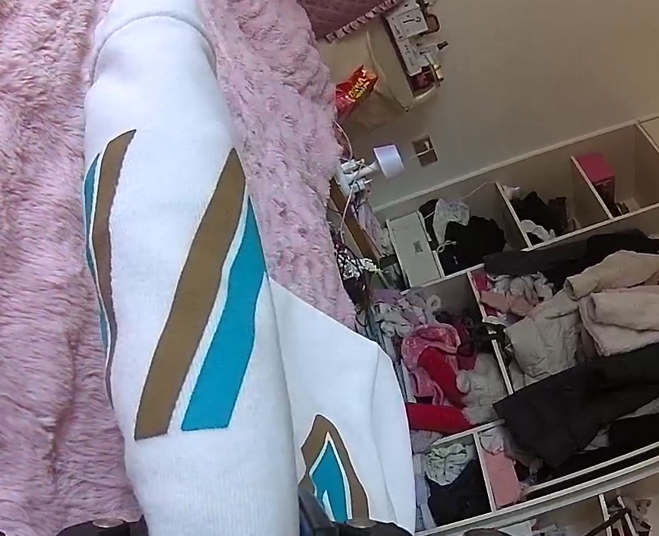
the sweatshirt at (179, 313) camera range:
12.0 centimeters
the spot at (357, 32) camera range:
204.6 centimeters
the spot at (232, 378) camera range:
11.3 centimeters
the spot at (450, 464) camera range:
221.1 centimeters
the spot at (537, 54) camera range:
249.3 centimeters
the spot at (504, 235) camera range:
308.5 centimeters
